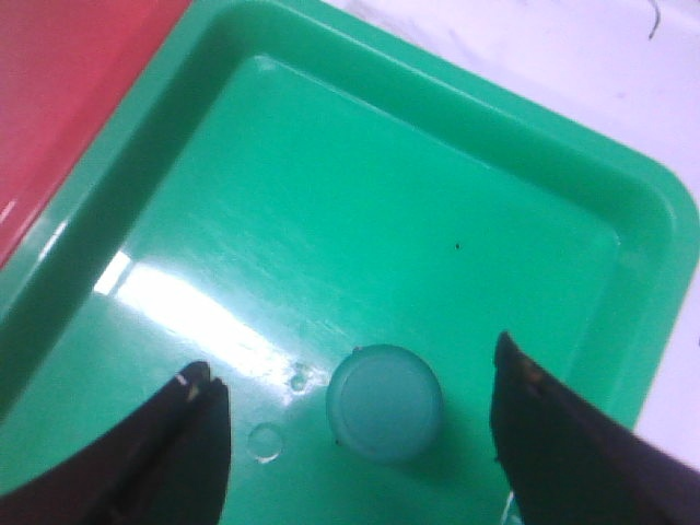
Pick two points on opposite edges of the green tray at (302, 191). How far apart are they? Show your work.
Physical size ≈ 28.3 cm
Opposite edges: (32, 228), (673, 318)
Size in the image = √((673 - 32)² + (318 - 228)²) = 647 px
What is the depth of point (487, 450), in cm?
24.7
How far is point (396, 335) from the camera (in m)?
0.260
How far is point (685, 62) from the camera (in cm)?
31.1
